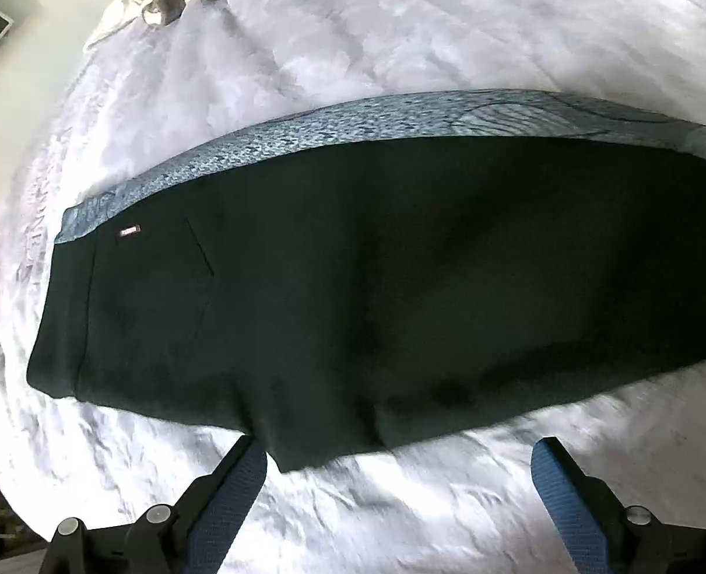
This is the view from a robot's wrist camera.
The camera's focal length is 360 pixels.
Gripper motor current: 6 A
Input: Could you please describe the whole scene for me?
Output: A dark garment that looks like folded pants is laid out across a pale, wrinkled fabric surface, with a blue-grey patterned strip along its upper edge. Two gripper fingers reach in from the bottom of the view.
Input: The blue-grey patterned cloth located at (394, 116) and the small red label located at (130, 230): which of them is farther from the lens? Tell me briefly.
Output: Looks like the small red label.
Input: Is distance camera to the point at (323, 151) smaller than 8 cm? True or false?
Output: False.
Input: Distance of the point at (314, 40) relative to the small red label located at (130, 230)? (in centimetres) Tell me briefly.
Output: Close to 18.1 cm.
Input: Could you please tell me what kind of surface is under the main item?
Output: It is lying on a whitish, wrinkled fabric surface that looks like bedding.
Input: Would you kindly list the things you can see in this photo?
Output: I can see a dark folded garment with a small red label, a blue-grey patterned strip, pale wrinkled fabric and two gripper fingers.
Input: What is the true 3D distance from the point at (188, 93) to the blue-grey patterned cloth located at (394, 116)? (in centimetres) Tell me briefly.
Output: Best guess: 17.6 cm.
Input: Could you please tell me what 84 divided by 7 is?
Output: It is 12.
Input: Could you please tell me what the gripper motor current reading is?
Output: It is 6 A.
